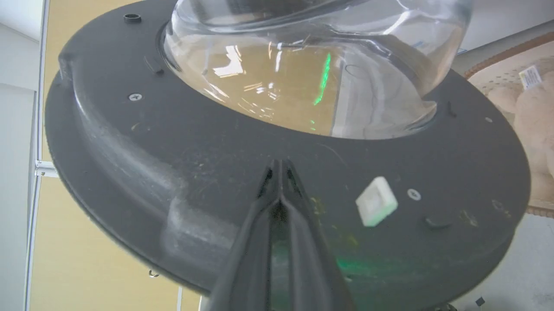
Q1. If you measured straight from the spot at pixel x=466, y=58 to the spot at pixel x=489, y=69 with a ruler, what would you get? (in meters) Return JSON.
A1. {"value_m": 0.248}

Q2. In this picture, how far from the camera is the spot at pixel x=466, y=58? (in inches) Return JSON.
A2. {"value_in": 19.2}

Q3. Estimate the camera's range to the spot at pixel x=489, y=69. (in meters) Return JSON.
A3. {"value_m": 0.304}

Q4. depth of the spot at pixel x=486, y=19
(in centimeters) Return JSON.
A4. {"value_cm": 36.2}

